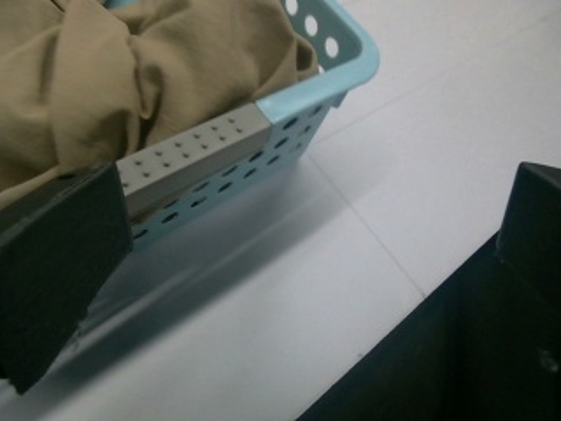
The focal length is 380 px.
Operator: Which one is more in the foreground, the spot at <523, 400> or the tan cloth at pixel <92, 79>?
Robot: The tan cloth at pixel <92, 79>.
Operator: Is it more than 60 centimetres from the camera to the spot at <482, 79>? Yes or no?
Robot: No.
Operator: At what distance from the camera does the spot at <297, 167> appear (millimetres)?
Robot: 220 millimetres.
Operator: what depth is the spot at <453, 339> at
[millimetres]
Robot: 197 millimetres.
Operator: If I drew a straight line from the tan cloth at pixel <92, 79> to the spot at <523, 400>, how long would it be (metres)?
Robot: 0.241 metres.
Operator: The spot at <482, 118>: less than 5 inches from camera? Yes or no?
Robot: No.
